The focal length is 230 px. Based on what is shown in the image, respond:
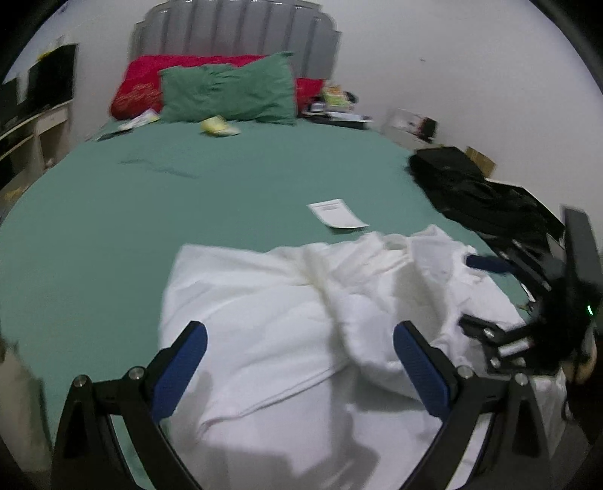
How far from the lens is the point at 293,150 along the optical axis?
0.600 metres

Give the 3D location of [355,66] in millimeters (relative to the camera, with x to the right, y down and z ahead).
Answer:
(455, -1616, 1450)

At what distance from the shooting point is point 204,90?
76.6 centimetres

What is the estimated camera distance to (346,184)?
0.490m

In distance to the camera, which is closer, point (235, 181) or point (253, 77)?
point (235, 181)

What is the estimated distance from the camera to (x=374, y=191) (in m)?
0.494

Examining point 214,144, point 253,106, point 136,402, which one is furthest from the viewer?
point 253,106

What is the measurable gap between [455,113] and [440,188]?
195.0 cm

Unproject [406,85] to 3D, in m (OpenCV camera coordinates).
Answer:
(1.049, -1.697, 1.679)

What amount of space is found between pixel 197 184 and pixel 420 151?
2.149 feet

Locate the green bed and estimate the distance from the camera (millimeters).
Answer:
(226,181), 406 millimeters

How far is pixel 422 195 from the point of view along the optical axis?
0.564m

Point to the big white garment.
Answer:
[286,324]

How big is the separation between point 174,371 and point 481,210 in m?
0.646

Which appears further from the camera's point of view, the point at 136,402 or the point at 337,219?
the point at 337,219

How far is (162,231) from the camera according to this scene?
0.279 m

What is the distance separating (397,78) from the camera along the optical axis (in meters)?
1.604

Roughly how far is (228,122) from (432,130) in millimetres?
1977

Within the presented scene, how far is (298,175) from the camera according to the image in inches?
18.72
